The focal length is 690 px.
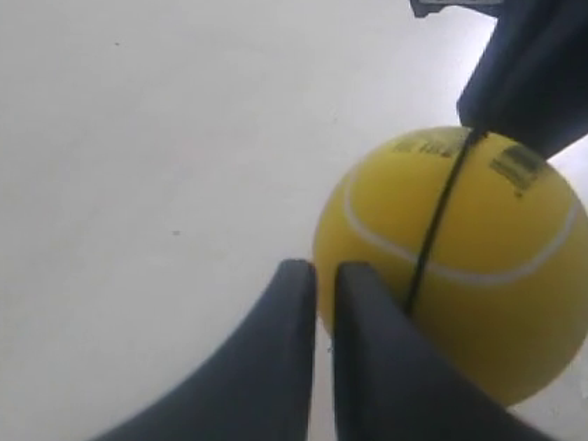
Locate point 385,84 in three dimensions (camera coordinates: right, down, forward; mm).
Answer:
(78, -116, 576)

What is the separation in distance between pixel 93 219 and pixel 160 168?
6.2 centimetres

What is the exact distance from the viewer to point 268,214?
1.429ft

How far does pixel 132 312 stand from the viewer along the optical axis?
370 mm

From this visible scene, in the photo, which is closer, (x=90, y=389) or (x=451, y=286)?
(x=451, y=286)

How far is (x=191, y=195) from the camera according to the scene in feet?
1.47

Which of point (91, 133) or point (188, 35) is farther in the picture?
point (188, 35)

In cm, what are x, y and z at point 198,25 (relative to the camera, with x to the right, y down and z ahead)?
(-9.1, -18.5, 64.7)

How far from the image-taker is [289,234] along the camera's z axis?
0.42 meters

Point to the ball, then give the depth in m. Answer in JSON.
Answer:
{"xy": [485, 280], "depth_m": 0.134}

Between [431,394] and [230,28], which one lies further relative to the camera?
[230,28]

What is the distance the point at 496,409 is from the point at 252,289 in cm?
31.8

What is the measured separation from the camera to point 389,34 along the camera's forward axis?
657 millimetres

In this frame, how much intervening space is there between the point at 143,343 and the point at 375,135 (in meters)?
0.24

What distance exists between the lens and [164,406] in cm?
7.2

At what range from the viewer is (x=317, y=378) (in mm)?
119

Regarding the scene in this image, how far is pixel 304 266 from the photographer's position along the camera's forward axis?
4.50 inches

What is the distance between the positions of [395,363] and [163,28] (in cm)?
60.3
